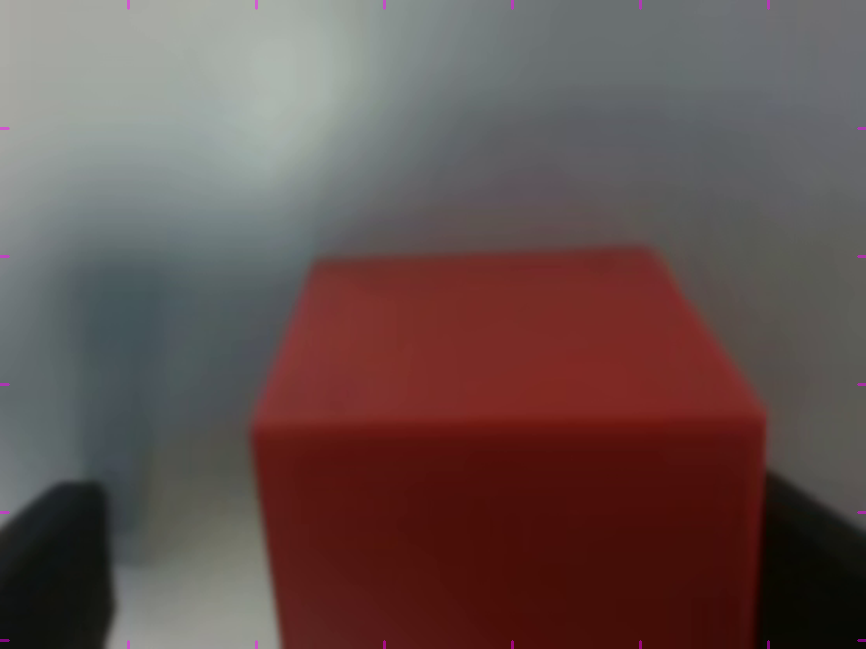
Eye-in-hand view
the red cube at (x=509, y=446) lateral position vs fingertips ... 0.3in right.
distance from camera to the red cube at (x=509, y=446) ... 3.3in.
